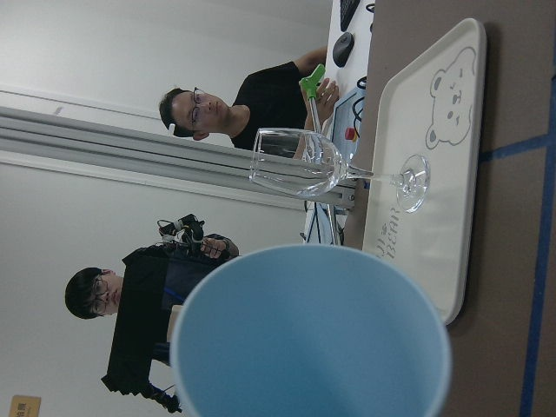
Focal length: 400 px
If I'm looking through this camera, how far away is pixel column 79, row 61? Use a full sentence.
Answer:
The camera is separated from pixel column 79, row 61 by 2.420 meters.
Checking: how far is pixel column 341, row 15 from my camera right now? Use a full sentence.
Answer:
The photo places pixel column 341, row 15 at a depth of 1.228 meters.
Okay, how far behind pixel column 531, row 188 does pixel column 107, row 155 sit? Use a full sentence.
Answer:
Pixel column 107, row 155 is farther from the camera than pixel column 531, row 188 by 0.286 meters.
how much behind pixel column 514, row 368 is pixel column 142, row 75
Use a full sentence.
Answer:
From the viewpoint, pixel column 142, row 75 is farther than pixel column 514, row 368 by approximately 2.184 meters.
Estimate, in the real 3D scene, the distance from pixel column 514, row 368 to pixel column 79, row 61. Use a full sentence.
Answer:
The segment joining pixel column 514, row 368 and pixel column 79, row 61 has a length of 2.721 meters.
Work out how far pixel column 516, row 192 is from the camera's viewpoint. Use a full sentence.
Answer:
Pixel column 516, row 192 is at a depth of 0.327 meters.
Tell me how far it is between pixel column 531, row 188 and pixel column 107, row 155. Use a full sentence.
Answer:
A straight line from pixel column 531, row 188 to pixel column 107, row 155 would be 0.537 meters long.
